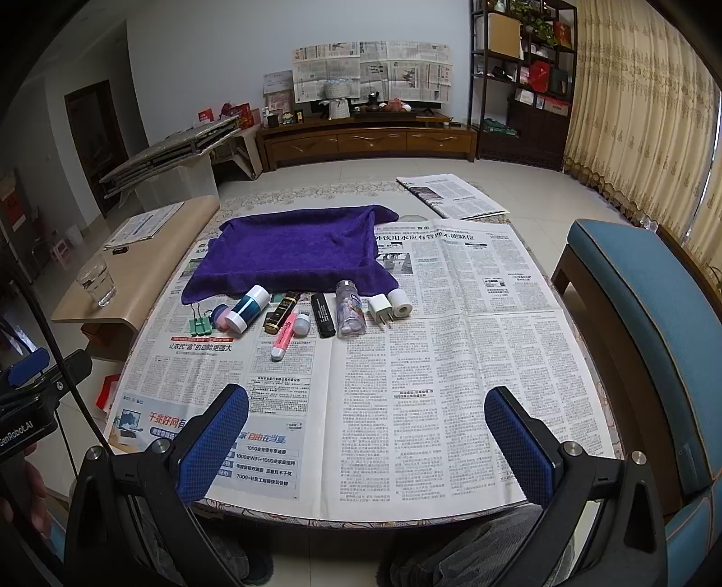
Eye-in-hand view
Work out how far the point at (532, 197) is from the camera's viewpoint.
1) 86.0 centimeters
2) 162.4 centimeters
2
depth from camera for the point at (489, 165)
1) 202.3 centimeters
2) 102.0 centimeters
1
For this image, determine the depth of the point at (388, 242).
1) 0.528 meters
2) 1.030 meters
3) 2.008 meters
1
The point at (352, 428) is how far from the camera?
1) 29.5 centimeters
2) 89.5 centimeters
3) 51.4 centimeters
1
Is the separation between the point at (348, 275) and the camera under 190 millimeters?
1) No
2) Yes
1
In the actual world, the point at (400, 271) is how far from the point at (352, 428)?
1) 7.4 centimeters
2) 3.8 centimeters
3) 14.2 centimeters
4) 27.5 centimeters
4
